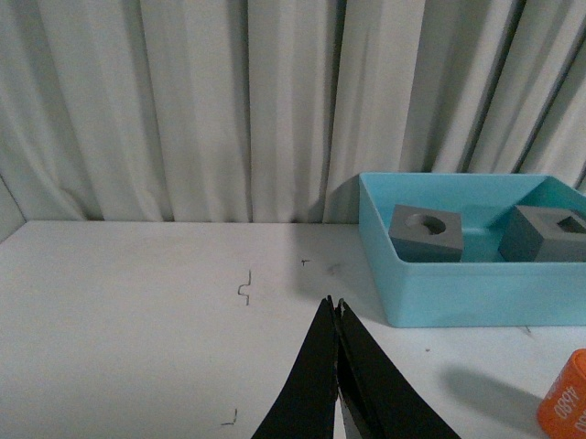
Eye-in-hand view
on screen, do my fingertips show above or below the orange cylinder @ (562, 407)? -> Above.
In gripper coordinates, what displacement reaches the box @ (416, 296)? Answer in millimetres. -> right: 126, down: 198, forward: 229
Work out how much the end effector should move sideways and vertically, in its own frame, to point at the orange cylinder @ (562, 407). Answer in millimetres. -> right: 220, down: 218
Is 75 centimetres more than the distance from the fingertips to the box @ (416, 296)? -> Yes.
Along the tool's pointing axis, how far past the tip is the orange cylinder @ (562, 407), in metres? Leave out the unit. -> 0.111
